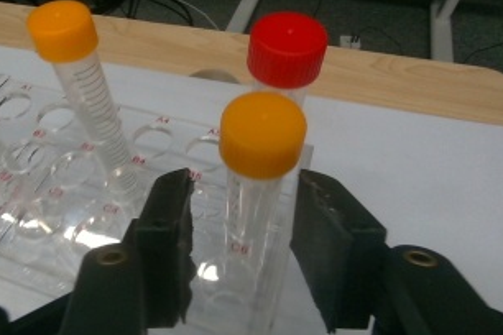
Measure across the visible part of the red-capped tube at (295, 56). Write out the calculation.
Real span ~ 2.0 cm
Endpoints: (249, 42), (321, 65)
Span in the image = sqrt((321 - 249)**2 + (65 - 42)**2) = 76 px
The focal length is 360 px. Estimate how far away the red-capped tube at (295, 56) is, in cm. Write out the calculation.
Distance = focal length * real span / span in the image = 360 * 2.0 / 76 = 9.5 cm
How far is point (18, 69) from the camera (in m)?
0.30
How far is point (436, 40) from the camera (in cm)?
127.1
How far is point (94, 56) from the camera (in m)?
0.12
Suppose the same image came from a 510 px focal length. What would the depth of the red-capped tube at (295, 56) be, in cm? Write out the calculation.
Distance = focal length * real span / span in the image = 510 * 2.0 / 76 = 13.4 cm
